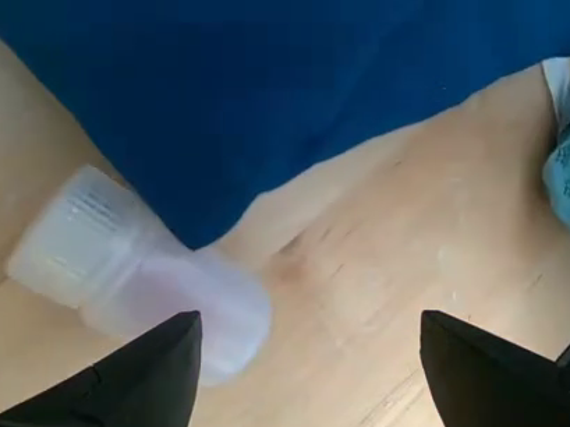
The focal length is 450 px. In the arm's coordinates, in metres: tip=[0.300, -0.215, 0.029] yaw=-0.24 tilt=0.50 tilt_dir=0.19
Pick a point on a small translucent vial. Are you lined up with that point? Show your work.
Small translucent vial: pixel (135, 285)
Where the gripper would land: (250, 299)
Error right in the image ≈ -0.035 m
Error up in the image ≈ 0.009 m
Image right, in the arm's axes = (cos(yaw), sin(yaw)) = (cos(-0.24), sin(-0.24)) = (0.971, -0.238)
Image up, in the arm's axes = (-sin(yaw), cos(yaw)) = (0.238, 0.971)
Move = error right * image right + error up * image up = -0.035 * (0.971, -0.238) + 0.009 * (0.238, 0.971) = (-0.032, 0.017) m
Goal = tip + move = (0.300, -0.215) + (-0.032, 0.017) = (0.268, -0.198) m
Length of the move = sqrt((-0.032)^2 + 0.017^2) = 0.036 m
Lined up (within 0.02 m)? 0.036 >= 0.02, so no
